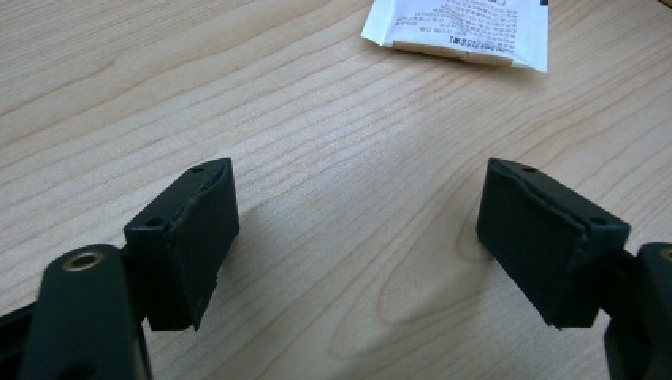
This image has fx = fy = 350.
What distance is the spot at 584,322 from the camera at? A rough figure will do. Roughly 63 millimeters.
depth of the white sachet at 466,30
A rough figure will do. The camera is 127 millimeters from the white sachet at 466,30.
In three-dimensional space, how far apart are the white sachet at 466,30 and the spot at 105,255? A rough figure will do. 133 millimeters
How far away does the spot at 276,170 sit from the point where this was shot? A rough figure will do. Approximately 111 millimeters.
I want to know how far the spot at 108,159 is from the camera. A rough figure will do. Roughly 112 millimeters from the viewpoint.
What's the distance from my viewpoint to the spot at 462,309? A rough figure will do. 94 millimeters, roughly.
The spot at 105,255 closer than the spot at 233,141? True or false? true
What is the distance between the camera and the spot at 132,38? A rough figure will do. Around 134 millimeters.
